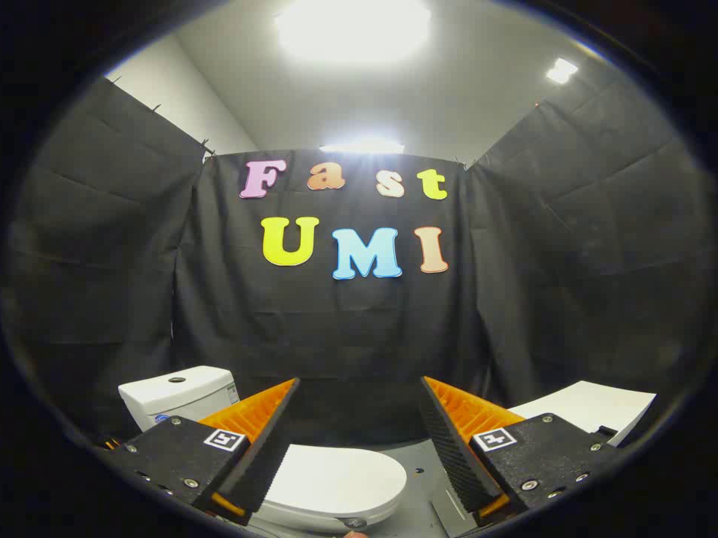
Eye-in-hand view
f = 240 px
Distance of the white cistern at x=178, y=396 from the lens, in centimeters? 33.4
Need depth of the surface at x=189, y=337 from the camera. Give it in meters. 1.001
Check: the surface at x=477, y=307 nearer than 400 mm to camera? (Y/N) N
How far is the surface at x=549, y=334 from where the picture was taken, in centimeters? 70.9
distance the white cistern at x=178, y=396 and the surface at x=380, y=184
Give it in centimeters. 156.1
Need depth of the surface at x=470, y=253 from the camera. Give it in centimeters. 127.0
